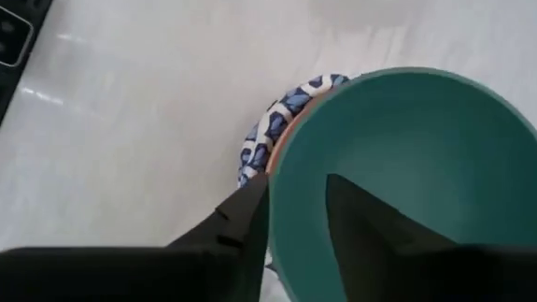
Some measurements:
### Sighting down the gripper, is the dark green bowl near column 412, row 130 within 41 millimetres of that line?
no

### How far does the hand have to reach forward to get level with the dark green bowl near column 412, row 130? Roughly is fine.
~107 millimetres

